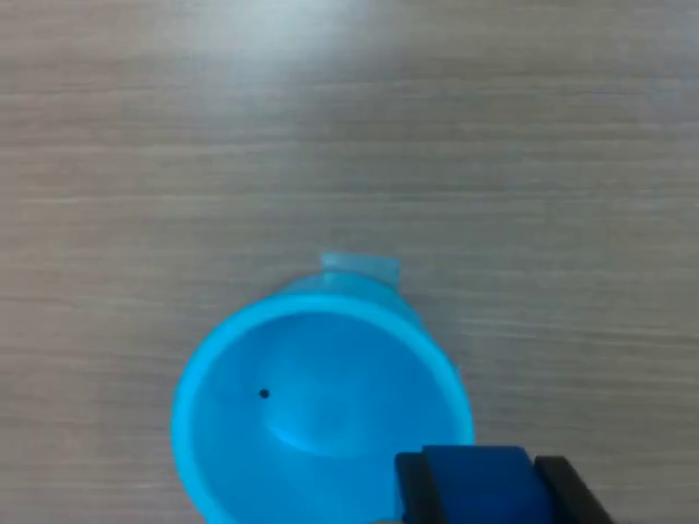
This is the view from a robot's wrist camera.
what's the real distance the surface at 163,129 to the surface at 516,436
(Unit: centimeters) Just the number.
20.0

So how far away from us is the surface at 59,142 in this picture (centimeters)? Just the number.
28.2

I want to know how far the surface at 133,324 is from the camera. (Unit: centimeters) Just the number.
29.5

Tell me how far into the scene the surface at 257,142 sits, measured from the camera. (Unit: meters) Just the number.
0.277

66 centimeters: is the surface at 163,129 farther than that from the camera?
no

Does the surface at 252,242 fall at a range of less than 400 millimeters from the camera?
yes

